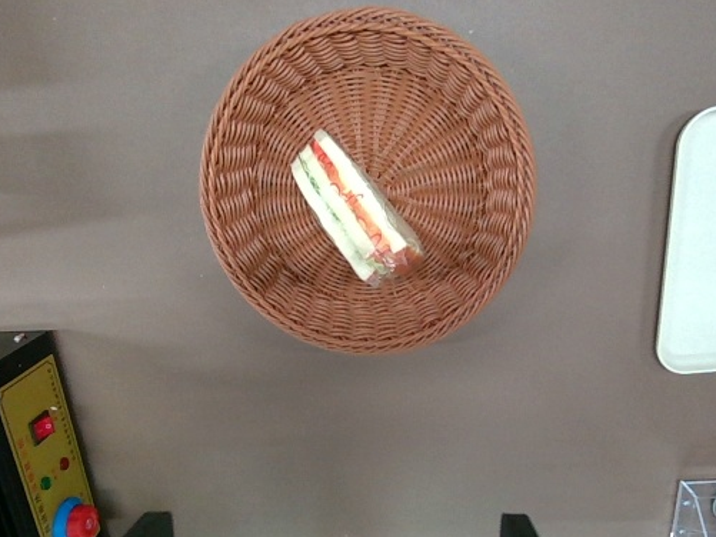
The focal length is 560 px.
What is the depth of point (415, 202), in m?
0.52
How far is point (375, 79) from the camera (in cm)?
48.5
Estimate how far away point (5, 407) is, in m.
0.51
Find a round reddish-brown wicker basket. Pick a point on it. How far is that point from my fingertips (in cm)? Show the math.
Where the fingertips would meet: at (341, 522), depth: about 16.3 cm
Round reddish-brown wicker basket: at (405, 94), depth: about 48.9 cm
Forward = object depth - fingertip depth = 48.9 - 16.3 = 32.6 cm
Right of the fingertips: about 3.2 cm
Down from the fingertips: about -27.4 cm
Distance = sqrt(forward^2 + right^2 + down^2) = sqrt(32.6^2 + 3.2^2 + (-27.4)^2) = 42.7 cm
